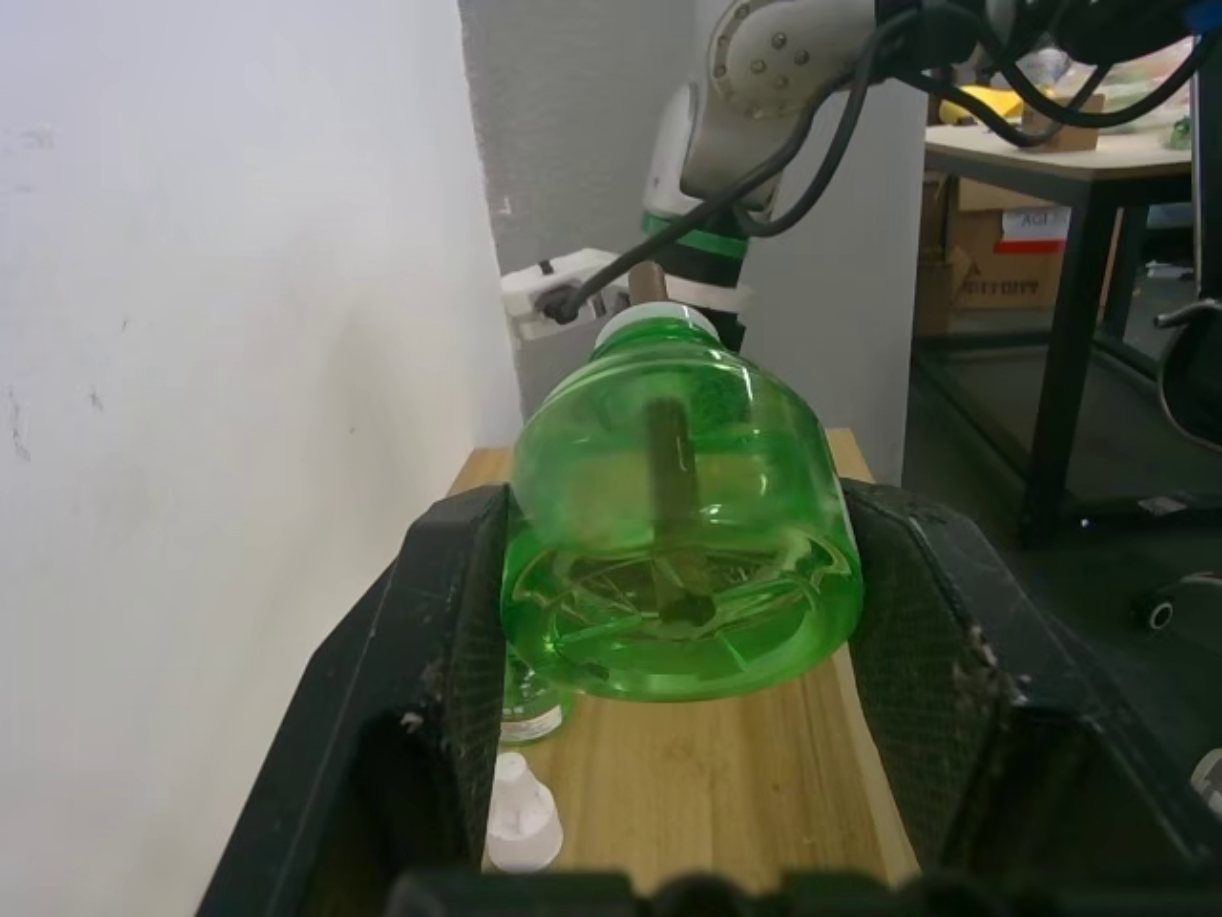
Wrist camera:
In a top-to-bottom list of what's in the photo, would the small white cap @ [524, 820] be placed after the green liquid bottle @ [684, 568]?
Options: no | yes
yes

A gripper starting at the camera moves straight at a fixed speed. Which of the green liquid bottle @ [684, 568] or the small white cap @ [524, 820] takes less time to reach?
Options: the green liquid bottle | the small white cap
the green liquid bottle

